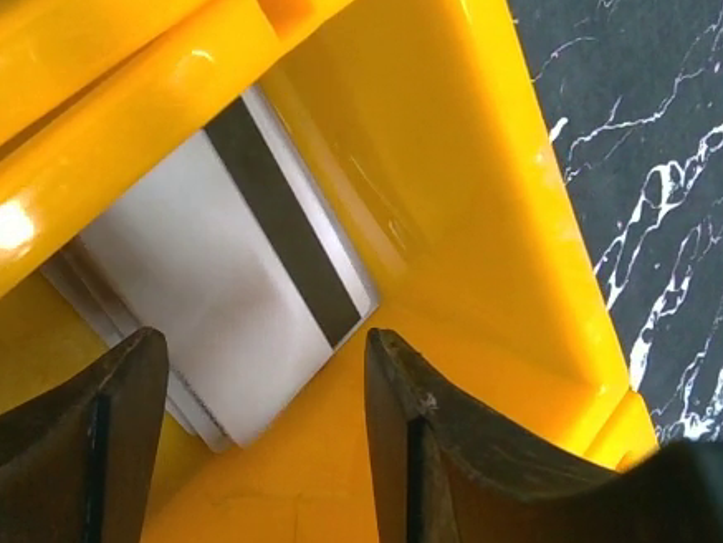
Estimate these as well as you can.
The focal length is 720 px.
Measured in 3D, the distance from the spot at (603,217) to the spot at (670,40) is 7 centimeters.
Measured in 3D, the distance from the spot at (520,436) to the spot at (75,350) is 11 centimeters.
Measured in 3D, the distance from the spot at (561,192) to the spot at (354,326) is 8 centimeters.
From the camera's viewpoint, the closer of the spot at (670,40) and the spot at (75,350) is the spot at (75,350).
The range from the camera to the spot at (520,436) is 9 centimeters.
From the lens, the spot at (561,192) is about 13 centimeters away.
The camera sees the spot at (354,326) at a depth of 20 centimeters.
